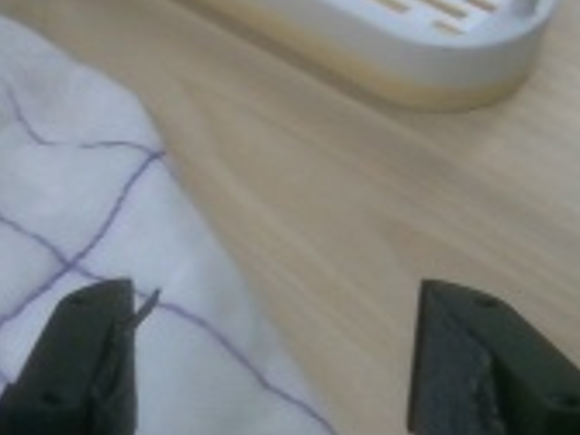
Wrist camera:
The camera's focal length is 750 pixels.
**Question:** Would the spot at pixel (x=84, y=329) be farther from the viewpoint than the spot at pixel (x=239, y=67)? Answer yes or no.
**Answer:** No.

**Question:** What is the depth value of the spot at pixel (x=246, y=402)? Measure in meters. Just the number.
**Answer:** 0.153

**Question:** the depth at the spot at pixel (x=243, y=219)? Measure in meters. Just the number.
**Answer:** 0.217

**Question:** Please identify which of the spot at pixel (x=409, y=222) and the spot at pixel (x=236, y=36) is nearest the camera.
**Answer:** spot at pixel (x=409, y=222)

